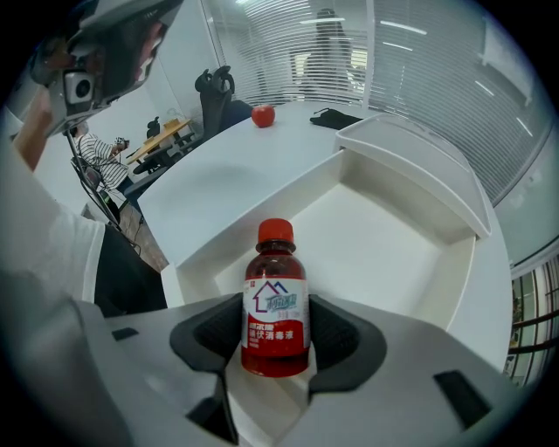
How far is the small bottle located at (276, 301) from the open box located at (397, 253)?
0.13 m
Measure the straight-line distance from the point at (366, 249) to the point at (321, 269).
0.05 m
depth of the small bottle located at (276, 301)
0.08 m
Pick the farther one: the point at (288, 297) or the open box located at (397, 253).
The open box located at (397, 253)
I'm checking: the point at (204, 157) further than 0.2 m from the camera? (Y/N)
Y
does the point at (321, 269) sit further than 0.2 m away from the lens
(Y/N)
N
